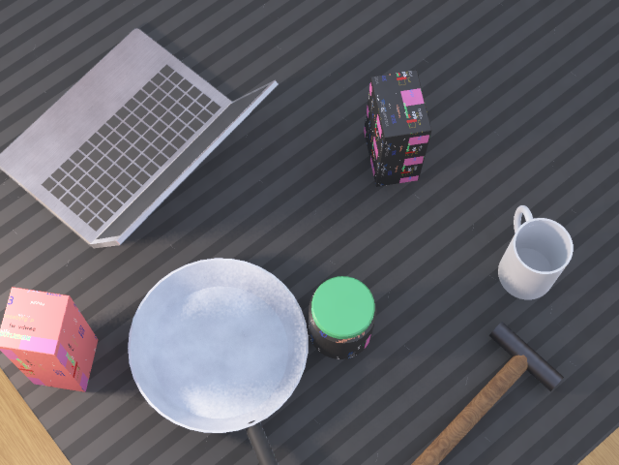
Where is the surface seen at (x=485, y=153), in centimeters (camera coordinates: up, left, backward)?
(11.7, -26.0, -154.6)

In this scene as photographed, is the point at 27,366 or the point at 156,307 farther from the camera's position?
the point at 156,307

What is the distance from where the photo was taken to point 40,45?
1604 millimetres

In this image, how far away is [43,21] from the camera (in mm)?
1620

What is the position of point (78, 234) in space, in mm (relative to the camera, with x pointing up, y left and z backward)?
(-3, 327, -1480)

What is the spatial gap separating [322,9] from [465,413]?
66.7cm

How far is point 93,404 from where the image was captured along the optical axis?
1402 mm

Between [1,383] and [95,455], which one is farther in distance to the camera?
[1,383]

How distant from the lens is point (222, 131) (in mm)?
1368

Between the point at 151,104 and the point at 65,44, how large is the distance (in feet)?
0.59

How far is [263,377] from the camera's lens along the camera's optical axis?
4.641 ft

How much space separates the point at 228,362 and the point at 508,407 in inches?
15.08

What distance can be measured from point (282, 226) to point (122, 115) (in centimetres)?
29.4

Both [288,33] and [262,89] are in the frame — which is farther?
[288,33]

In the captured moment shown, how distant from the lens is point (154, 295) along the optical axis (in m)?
1.42

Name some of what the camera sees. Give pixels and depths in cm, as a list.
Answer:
- jar (341,318): 133.8 cm

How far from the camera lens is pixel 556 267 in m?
1.45

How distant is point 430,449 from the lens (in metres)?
1.36
